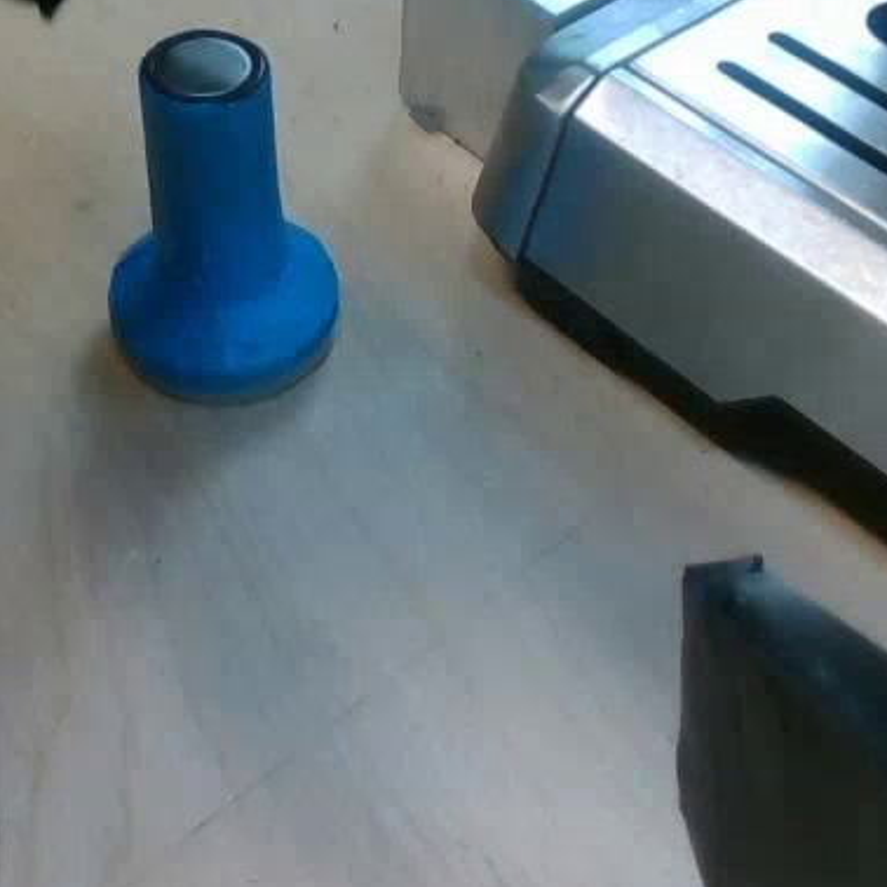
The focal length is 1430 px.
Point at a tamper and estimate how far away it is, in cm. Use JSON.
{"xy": [221, 228], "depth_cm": 28.5}
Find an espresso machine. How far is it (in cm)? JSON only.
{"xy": [813, 146], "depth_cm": 27.2}
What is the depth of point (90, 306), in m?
0.327
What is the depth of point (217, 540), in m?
0.283
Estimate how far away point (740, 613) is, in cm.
10.3
